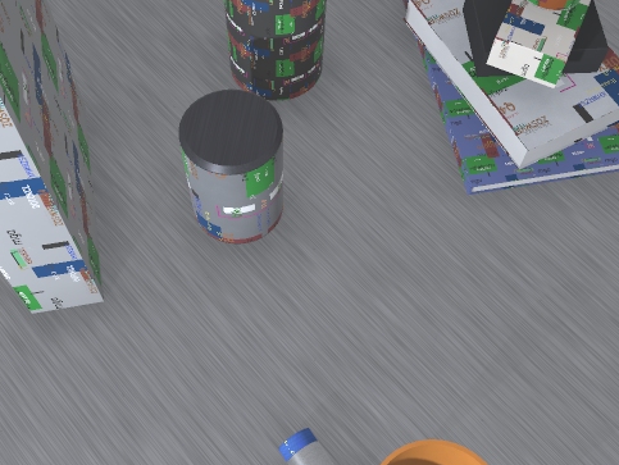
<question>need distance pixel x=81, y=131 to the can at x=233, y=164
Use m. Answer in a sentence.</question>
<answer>The actual distance between pixel x=81, y=131 and the can at x=233, y=164 is close to 0.174 m.</answer>
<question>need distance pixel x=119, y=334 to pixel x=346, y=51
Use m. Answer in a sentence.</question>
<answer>The actual distance between pixel x=119, y=334 and pixel x=346, y=51 is close to 0.336 m.</answer>
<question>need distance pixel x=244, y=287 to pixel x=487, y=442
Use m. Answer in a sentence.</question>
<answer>The actual distance between pixel x=244, y=287 and pixel x=487, y=442 is close to 0.218 m.</answer>
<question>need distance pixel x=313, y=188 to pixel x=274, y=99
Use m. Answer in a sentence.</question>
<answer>The actual distance between pixel x=313, y=188 and pixel x=274, y=99 is close to 0.094 m.</answer>
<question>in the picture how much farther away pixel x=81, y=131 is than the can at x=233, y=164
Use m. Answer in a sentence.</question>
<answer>Compared with the can at x=233, y=164, pixel x=81, y=131 is farther from the lens by 0.104 m.</answer>
